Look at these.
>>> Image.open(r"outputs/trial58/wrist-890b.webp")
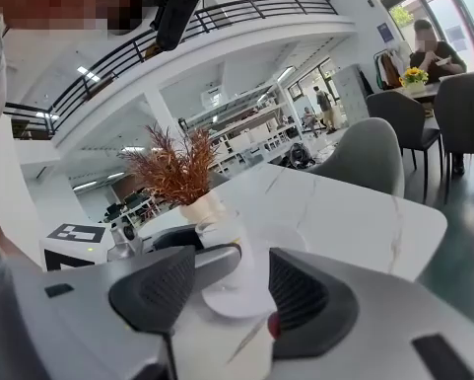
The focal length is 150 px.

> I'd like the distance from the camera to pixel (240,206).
Approximately 1.3 ft
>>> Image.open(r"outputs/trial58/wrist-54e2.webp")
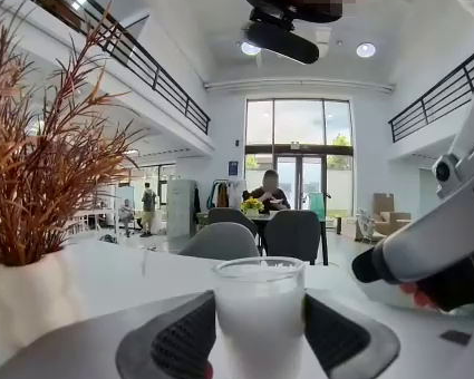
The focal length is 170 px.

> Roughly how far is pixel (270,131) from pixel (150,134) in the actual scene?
Approximately 11.4 ft
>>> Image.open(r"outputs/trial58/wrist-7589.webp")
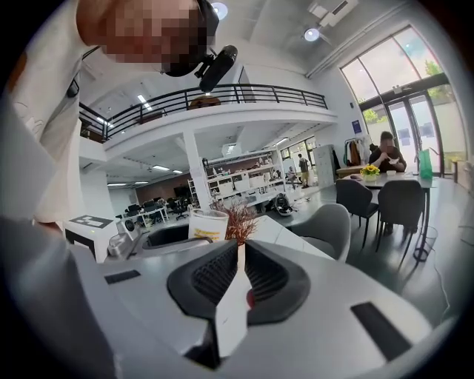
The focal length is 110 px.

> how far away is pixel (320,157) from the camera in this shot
Approximately 14.0 ft
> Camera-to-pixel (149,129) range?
Approximately 6.8 ft
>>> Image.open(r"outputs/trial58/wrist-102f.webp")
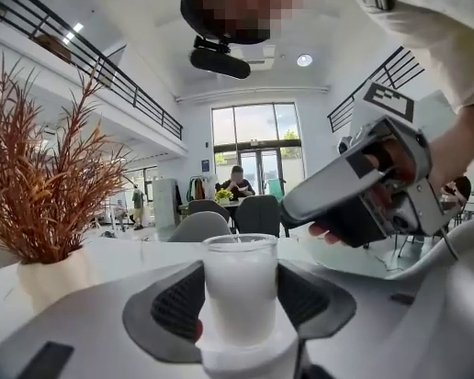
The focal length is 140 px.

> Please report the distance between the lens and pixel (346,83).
Approximately 10.6 ft
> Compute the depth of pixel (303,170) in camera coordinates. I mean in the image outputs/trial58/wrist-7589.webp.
Approximately 17.8 ft
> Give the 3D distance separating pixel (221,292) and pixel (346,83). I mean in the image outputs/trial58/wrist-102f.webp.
Approximately 19.9 ft
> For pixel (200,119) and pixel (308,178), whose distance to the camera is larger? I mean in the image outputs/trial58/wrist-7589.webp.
Pixel (308,178)
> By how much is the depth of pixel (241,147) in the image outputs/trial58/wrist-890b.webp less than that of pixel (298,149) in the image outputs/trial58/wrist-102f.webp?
8.5 ft
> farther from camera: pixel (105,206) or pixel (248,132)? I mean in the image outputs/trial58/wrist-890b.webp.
Pixel (105,206)
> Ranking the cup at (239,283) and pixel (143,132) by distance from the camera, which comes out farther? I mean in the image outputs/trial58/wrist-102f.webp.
Pixel (143,132)
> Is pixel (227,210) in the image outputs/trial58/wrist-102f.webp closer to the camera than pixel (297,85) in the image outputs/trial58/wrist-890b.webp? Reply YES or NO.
YES
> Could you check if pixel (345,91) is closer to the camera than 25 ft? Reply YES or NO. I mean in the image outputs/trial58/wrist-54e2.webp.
YES
